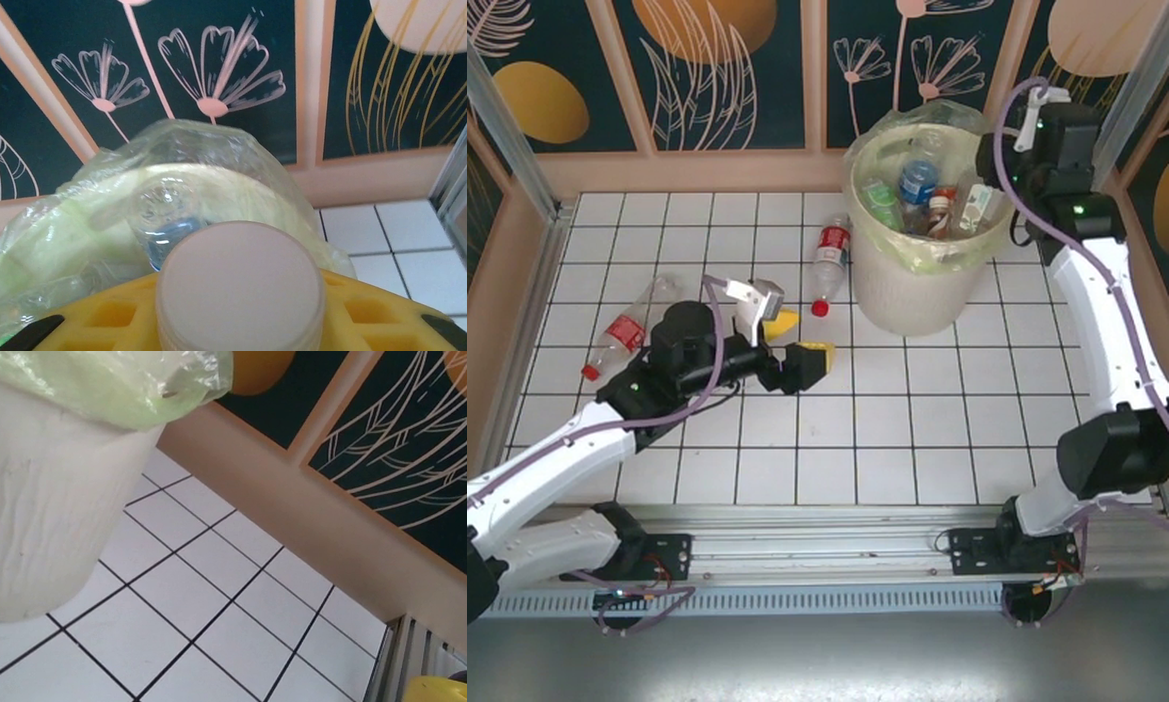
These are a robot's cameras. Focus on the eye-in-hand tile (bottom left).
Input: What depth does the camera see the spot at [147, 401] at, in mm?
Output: 247 mm
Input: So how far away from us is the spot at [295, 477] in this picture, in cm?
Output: 73.4 cm
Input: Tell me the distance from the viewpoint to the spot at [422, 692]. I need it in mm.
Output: 91 mm
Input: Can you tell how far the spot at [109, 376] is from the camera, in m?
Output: 0.226 m
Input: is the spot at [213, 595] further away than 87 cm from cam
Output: no
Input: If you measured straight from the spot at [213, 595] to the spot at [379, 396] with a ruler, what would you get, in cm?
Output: 37.9 cm
